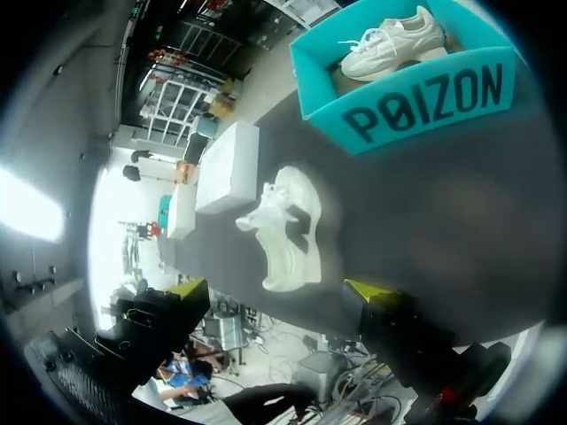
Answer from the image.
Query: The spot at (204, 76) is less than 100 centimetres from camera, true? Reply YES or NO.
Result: NO
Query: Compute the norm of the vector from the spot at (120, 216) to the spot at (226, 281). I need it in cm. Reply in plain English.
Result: Straight-line distance, the spot at (120, 216) to the spot at (226, 281): 423.5 centimetres.
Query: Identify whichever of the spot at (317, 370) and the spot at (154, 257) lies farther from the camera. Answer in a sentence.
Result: Between the spot at (317, 370) and the spot at (154, 257), the one lying at greater depth is the spot at (154, 257).
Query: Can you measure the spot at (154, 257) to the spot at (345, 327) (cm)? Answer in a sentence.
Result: The direct distance between the spot at (154, 257) and the spot at (345, 327) works out to 441.8 centimetres.
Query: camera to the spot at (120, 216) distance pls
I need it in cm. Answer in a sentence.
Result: The camera is separated from the spot at (120, 216) by 321.2 centimetres.
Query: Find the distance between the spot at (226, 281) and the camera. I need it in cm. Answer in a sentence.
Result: The picture puts the spot at (226, 281) at a depth of 72.7 centimetres.
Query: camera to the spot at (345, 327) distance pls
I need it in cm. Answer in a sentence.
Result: The estimated depth of the spot at (345, 327) from the camera is 32.2 centimetres.
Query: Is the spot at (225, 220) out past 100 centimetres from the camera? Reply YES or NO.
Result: NO
